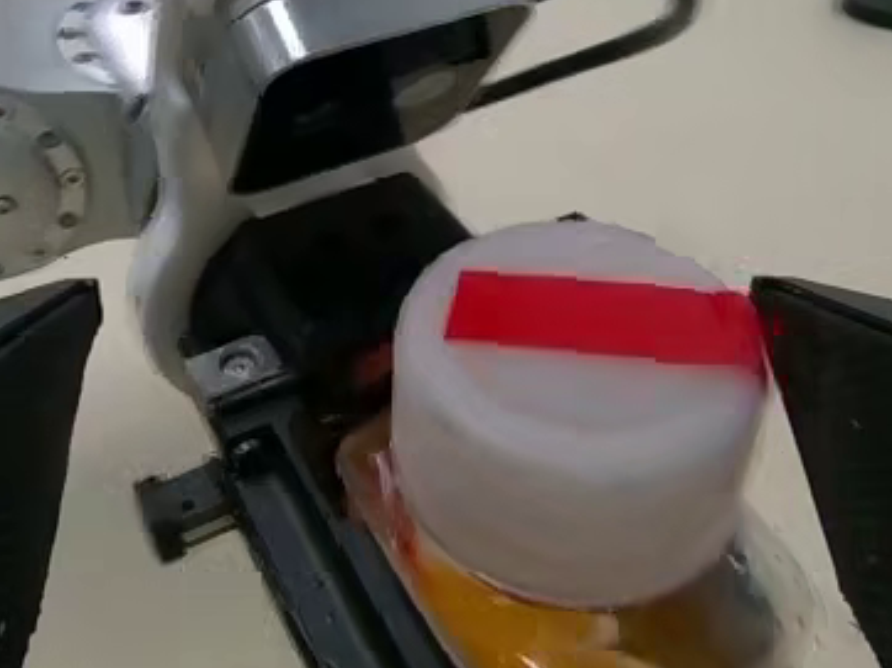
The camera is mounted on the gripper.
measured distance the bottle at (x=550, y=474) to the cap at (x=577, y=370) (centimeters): 1
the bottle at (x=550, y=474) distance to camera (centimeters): 9
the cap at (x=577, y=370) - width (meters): 0.04
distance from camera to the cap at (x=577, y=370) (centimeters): 10
